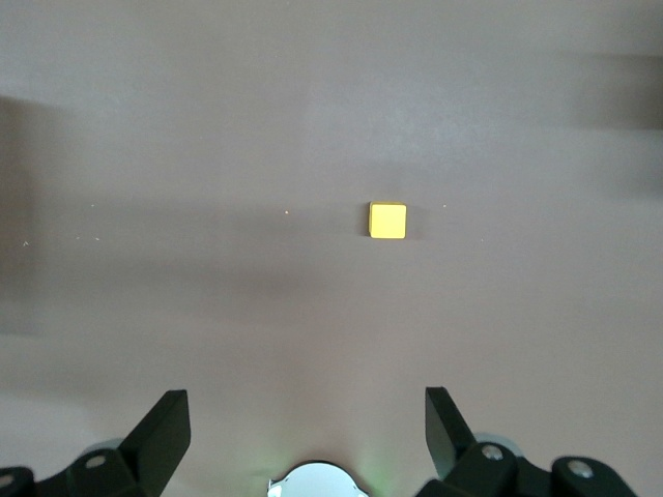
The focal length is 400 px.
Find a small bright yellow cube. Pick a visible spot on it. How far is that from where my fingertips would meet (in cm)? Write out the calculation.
Where the fingertips would meet: at (307, 395), depth ≈ 16.4 cm
Small bright yellow cube: at (387, 216), depth ≈ 58.3 cm
Ahead = object depth − fingertip depth = 58.3 − 16.4 = 41.9 cm
Right of the fingertips ≈ 8.9 cm
Down from the fingertips ≈ -10.8 cm
Distance = √(ahead² + right² + down²) = √(41.9² + 8.9² + (-10.8)²) = 44.2 cm
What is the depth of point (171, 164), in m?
0.623
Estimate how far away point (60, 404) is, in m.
0.722
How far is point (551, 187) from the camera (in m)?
0.612
